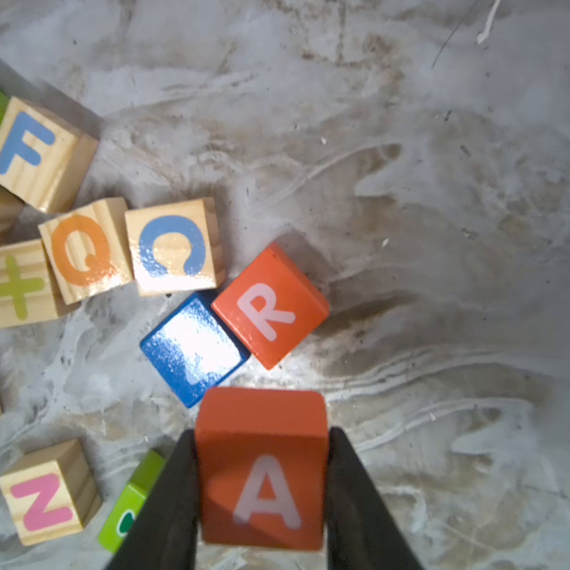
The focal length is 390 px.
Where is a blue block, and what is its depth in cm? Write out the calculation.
Pixel: (193, 350)
Edges: (171, 314), (225, 378)
Apparent size = √((225 − 171)² + (378 − 314)²) = 84 px
Physical size ≈ 2.8 cm
Distance = focal length × physical size / apparent size = 390 × 2.8 / 84 = 13.0 cm
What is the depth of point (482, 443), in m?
0.14
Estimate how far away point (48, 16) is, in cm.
14.9
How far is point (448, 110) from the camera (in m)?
0.13
